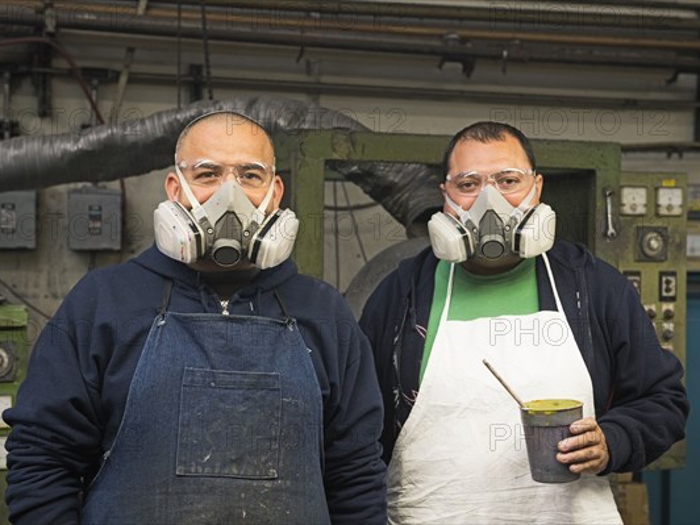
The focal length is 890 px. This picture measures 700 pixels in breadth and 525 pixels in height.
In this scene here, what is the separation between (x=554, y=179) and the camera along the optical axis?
9.32 feet

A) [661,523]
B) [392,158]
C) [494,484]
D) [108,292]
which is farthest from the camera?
[661,523]

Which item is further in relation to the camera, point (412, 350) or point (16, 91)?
point (16, 91)

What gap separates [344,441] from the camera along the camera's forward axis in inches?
55.5

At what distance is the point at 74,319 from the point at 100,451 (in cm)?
21

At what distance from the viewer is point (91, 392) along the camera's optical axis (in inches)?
52.0

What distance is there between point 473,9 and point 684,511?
231 cm

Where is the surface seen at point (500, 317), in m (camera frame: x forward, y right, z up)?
(1.71, 0.29, -0.11)

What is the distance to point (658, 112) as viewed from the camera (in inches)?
169

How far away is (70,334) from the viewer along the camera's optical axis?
4.40ft

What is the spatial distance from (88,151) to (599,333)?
6.81ft

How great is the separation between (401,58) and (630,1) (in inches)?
42.2

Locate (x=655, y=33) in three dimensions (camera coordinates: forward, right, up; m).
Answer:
(4.05, 1.39, 1.04)

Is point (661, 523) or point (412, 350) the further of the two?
point (661, 523)

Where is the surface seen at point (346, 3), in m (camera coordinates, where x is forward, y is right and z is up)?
(3.73, -0.01, 1.09)

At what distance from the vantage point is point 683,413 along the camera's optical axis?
166 cm

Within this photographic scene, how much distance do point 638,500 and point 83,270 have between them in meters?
2.44

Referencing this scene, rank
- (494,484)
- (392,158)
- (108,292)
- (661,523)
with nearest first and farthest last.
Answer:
(108,292) → (494,484) → (392,158) → (661,523)

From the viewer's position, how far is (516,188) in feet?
5.78

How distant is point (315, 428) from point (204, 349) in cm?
21

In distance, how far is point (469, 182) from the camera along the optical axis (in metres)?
1.78

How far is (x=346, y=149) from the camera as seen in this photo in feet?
8.06

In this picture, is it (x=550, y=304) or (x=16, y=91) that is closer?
(x=550, y=304)
